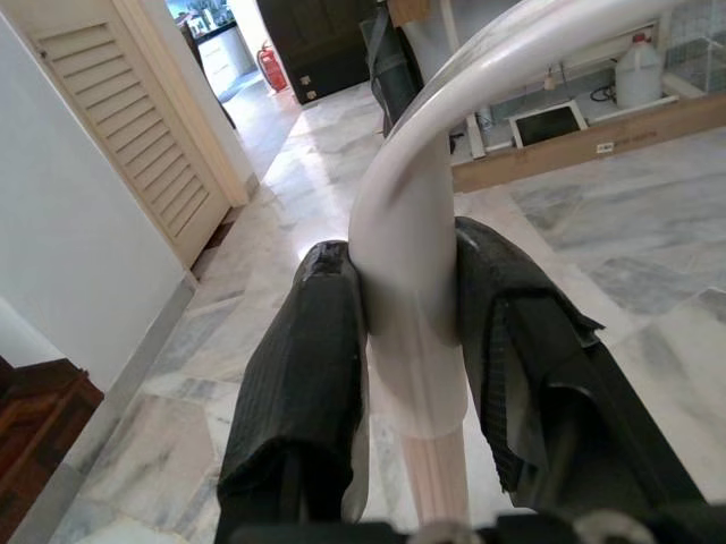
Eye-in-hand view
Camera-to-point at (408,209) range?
7.3 centimetres
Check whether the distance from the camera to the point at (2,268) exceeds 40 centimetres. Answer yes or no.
yes
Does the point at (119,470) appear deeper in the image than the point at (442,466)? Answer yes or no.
yes
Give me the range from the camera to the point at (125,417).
121.4 centimetres
